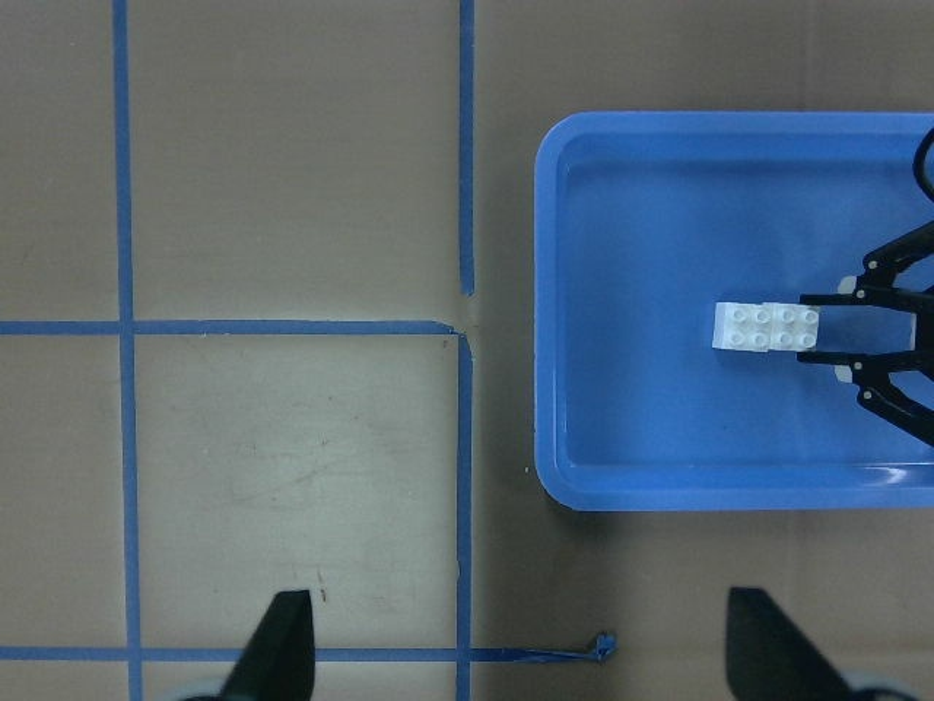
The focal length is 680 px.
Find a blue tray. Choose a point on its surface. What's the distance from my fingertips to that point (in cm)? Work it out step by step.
Where the fingertips would meet: pixel (523, 596), depth ~ 16.0 cm
Blue tray: pixel (673, 212), depth ~ 47.7 cm
Ahead = object depth - fingertip depth = 47.7 - 16.0 = 31.7 cm
Right of the fingertips ~ 13.0 cm
Down from the fingertips ~ -15.7 cm
Distance = sqrt(ahead**2 + right**2 + down**2) = sqrt(31.7**2 + 13.0**2 + (-15.7)**2) = 37.7 cm
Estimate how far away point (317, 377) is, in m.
0.482
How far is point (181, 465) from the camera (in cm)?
48.5
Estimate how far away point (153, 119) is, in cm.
47.0
